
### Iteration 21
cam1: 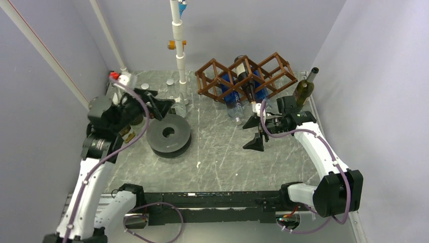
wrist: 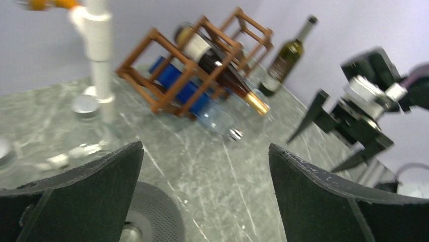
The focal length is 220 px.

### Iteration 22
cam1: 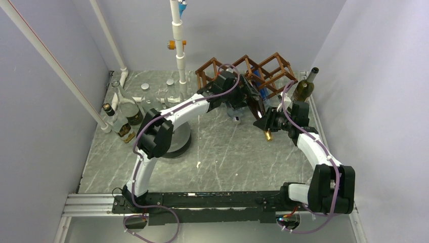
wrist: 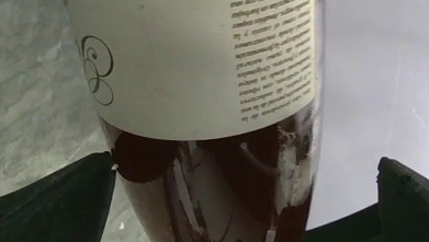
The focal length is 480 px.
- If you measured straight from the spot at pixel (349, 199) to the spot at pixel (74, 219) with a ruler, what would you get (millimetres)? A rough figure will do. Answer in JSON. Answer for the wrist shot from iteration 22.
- {"value_mm": 531}
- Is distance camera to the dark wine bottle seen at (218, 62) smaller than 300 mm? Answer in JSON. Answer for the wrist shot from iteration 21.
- {"value": false}
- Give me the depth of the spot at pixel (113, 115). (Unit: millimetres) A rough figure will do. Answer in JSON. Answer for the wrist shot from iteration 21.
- {"value_mm": 420}
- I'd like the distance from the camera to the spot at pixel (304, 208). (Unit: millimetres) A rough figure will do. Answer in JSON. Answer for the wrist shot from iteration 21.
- {"value_mm": 91}
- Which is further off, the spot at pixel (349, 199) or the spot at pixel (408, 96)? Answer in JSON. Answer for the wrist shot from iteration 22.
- {"value": "spot at pixel (349, 199)"}
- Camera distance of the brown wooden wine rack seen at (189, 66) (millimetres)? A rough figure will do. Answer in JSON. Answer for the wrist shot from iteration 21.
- {"value_mm": 415}
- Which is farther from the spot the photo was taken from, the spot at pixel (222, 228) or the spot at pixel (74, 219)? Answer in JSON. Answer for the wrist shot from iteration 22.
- {"value": "spot at pixel (222, 228)"}
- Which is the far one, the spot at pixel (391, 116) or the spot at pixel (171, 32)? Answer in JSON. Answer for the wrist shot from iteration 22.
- {"value": "spot at pixel (391, 116)"}
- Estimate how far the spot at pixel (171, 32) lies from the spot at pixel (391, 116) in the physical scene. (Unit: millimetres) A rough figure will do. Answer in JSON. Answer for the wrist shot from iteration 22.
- {"value_mm": 475}
